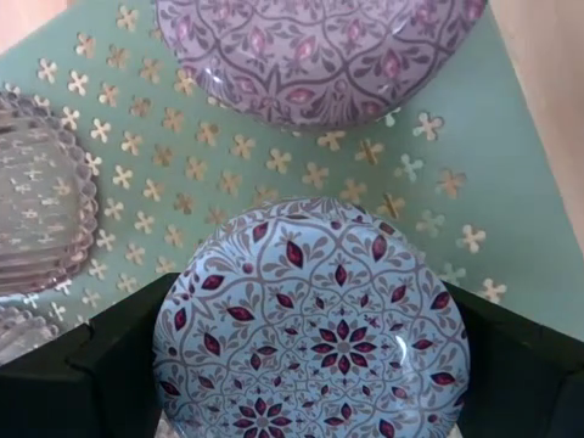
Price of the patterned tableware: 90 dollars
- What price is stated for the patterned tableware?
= 90 dollars
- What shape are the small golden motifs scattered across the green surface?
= Four-petalled flowers
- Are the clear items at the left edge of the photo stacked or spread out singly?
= Stacked
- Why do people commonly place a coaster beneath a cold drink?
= A coaster protects the table from moisture that condenses on the outside of the glass.
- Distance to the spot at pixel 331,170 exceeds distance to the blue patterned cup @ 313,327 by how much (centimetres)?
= 2.1
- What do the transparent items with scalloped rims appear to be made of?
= They appear to be made of clear glass or plastic.
